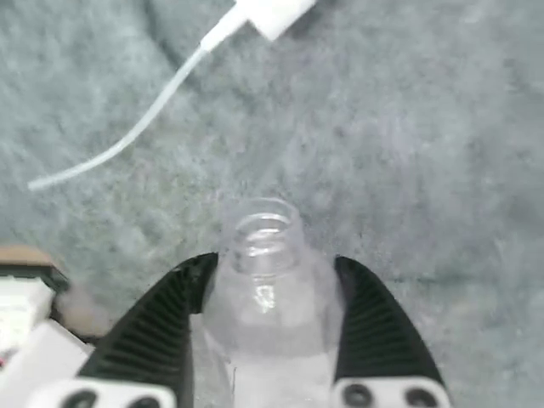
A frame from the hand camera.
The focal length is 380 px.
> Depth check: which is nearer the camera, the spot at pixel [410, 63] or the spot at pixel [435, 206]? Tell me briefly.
That's the spot at pixel [410, 63].
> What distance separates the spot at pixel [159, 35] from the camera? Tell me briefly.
Depth: 13.3 cm.
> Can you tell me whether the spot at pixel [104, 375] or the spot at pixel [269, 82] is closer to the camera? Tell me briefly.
The spot at pixel [104, 375], it seems.
